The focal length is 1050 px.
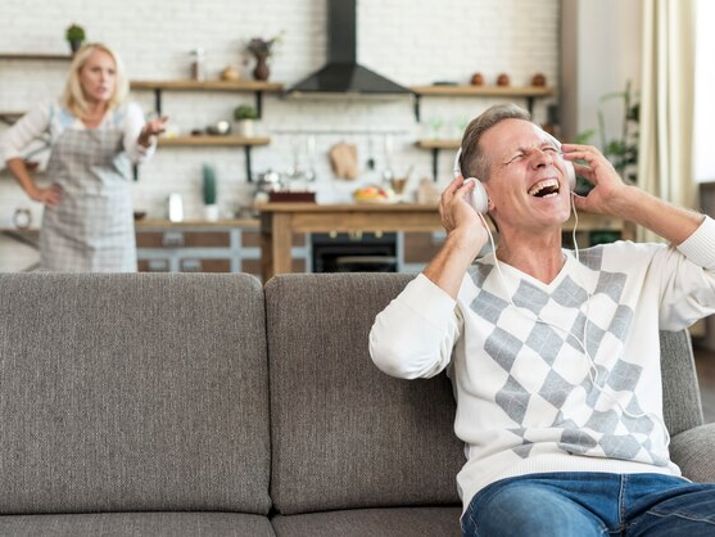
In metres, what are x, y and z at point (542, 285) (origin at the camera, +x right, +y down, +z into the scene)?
(0.33, 0.03, 1.88)

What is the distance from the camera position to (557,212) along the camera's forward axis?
6.24 ft

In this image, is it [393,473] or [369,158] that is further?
[369,158]

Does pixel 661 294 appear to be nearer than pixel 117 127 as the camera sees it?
Yes

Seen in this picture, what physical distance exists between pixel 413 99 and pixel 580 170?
6192 mm

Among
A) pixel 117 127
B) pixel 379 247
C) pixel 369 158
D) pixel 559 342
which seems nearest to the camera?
pixel 559 342

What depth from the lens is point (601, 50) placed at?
782cm

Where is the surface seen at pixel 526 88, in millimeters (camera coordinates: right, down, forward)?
(1286, -1369, 7998)

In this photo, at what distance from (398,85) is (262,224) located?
7.14 ft

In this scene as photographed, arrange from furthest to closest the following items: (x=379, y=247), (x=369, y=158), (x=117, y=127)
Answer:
(x=369, y=158) > (x=379, y=247) > (x=117, y=127)

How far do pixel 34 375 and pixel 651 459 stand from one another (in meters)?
1.09

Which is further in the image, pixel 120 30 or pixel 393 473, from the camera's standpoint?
pixel 120 30

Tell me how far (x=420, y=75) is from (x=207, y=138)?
1.75 meters

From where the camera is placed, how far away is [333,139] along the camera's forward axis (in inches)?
316

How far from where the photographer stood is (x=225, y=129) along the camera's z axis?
763 centimetres

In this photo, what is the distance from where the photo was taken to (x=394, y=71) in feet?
26.5

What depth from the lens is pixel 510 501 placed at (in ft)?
5.12

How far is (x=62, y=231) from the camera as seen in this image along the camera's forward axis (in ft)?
14.5

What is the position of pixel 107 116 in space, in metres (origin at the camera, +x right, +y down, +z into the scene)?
(-1.01, -0.62, 4.27)

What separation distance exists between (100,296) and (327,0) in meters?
6.22

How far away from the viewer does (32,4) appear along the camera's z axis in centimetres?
753

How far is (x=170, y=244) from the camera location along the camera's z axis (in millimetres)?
7209

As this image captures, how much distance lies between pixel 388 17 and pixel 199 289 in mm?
6373
